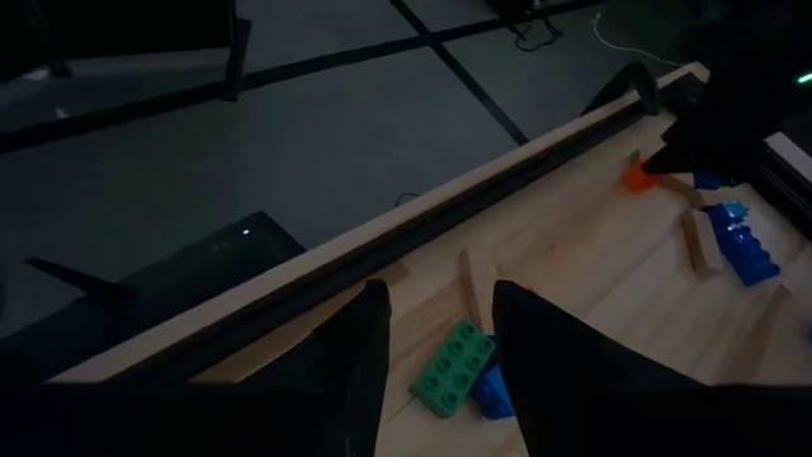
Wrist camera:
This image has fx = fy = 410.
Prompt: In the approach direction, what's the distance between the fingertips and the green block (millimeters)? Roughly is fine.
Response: 128 millimetres from the fingertips.

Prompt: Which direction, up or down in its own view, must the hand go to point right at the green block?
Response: Should be down.

